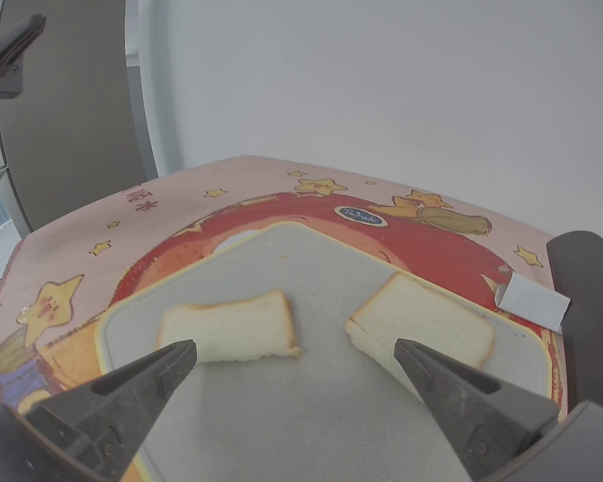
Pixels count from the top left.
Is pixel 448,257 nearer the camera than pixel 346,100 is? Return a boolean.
True
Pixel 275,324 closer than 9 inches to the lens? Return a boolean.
True
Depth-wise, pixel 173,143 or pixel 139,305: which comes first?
Pixel 139,305
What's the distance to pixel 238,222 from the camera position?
9.2 inches
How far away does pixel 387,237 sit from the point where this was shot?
8.2 inches
